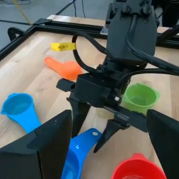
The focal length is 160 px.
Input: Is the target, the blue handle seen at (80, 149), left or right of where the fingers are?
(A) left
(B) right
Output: (A) left
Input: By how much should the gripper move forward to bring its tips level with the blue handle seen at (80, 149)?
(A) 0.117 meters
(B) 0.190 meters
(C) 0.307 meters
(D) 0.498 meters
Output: (A) 0.117 meters
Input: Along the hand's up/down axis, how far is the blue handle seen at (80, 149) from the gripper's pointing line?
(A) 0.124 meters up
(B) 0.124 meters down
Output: (B) 0.124 meters down
